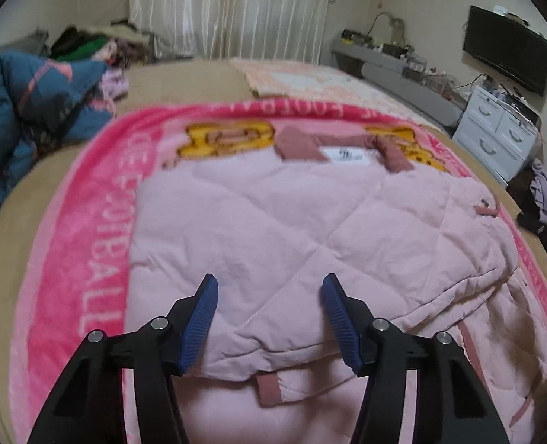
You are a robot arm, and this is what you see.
Query: Determine the distance from the pale patterned cloth seen at (306, 77) to the point at (125, 202).
Result: 98.3 centimetres.
Query: Taking depth into account, what's the distance between the point at (378, 245) and the point at (255, 392)?
Result: 13.1 centimetres.
Query: Would the point at (263, 95) be farther from the viewpoint than the point at (381, 254)? Reply YES or NO.
Result: YES.
Query: Find a pale pink quilted jacket and give the pixel.
Result: (269, 211)
